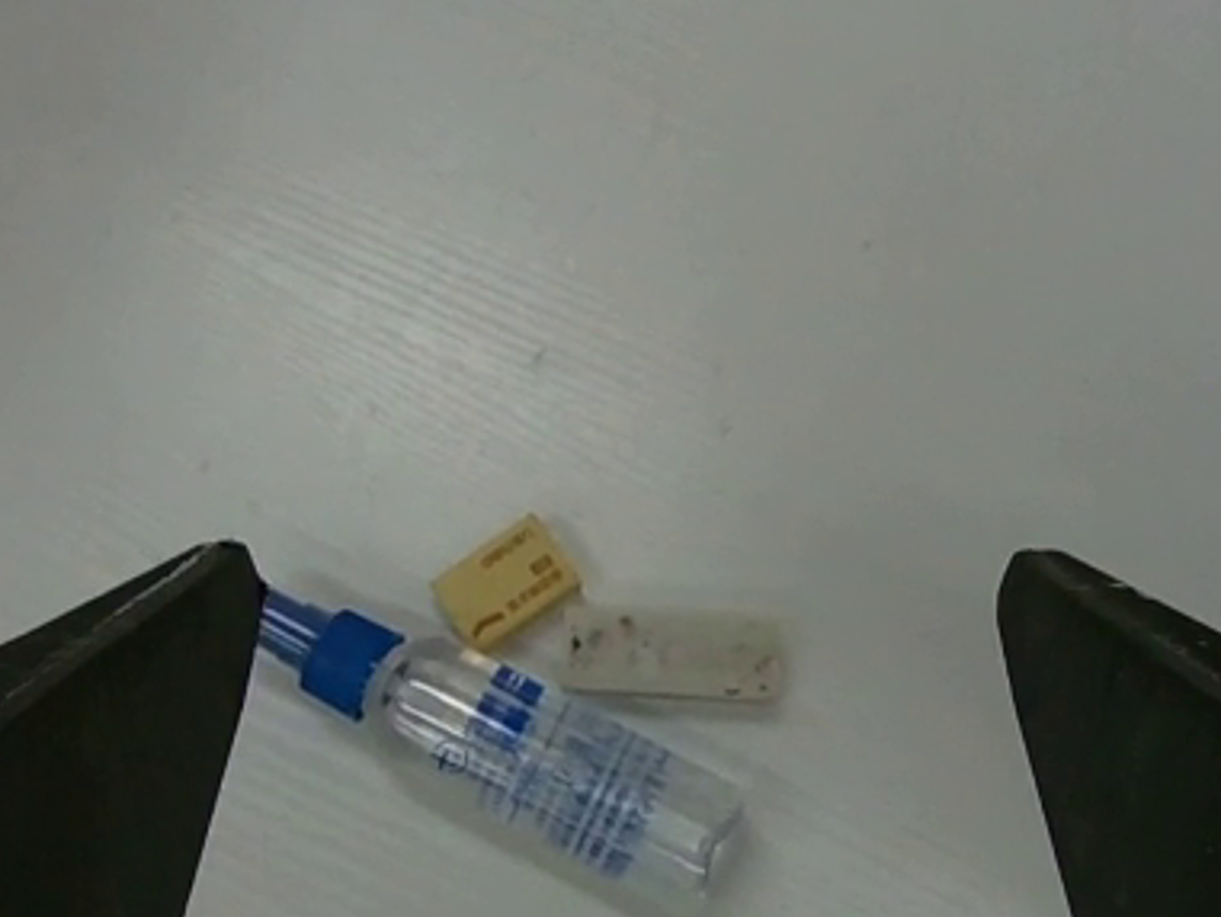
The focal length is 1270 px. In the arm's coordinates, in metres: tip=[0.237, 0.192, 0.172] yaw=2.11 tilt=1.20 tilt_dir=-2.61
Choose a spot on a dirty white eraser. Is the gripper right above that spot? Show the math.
Dirty white eraser: at (636, 652)
Spot straight below the gripper: (620, 717)
Gap right in the image ≈ 0.004 m
Gap up in the image ≈ 0.014 m
Image right, in the arm's axes = (cos(yaw), sin(yaw)) = (cos(2.11), sin(2.11)) = (-0.513, 0.858)
Image up, in the arm's axes = (-sin(yaw), cos(yaw)) = (-0.858, -0.513)
Move = gap right × image right + gap up × image up = 0.004 × (-0.513, 0.858) + 0.014 × (-0.858, -0.513) = (-0.014, -0.004) m
Target = tip + move = (0.237, 0.192) + (-0.014, -0.004) = (0.223, 0.188) m
Length of the move = √((-0.014)² + (-0.004)²) = 0.015 m
Lined up (within 0.02 m)? 0.015 < 0.02, so yes
